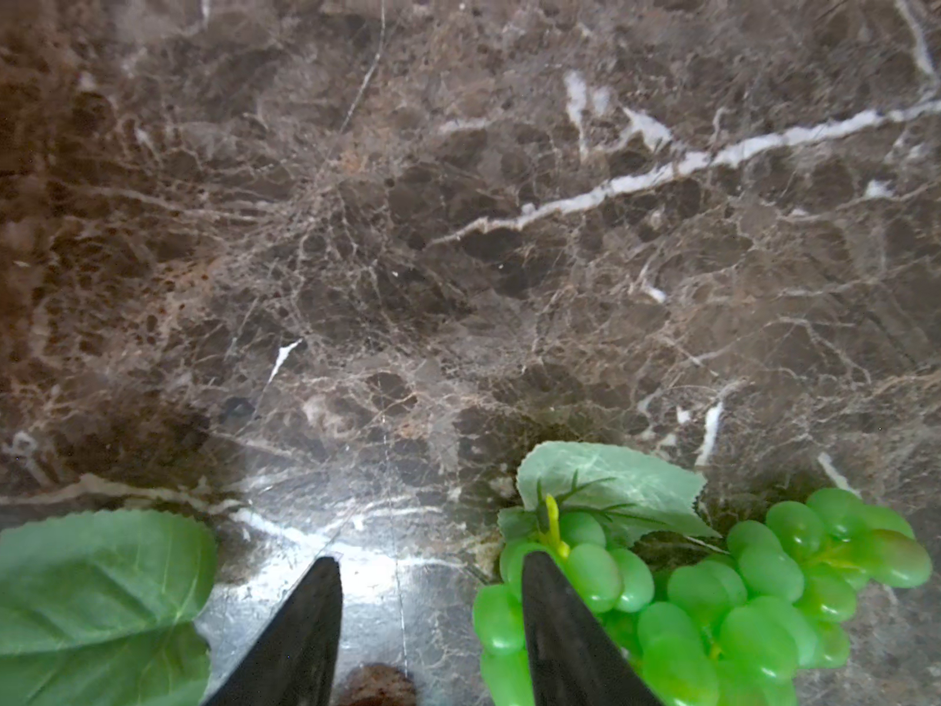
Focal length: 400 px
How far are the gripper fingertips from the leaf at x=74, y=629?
About 110 millimeters straight-line.
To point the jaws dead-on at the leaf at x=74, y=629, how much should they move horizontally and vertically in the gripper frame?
Move the gripper 104 millimeters to the left and 33 millimeters down.
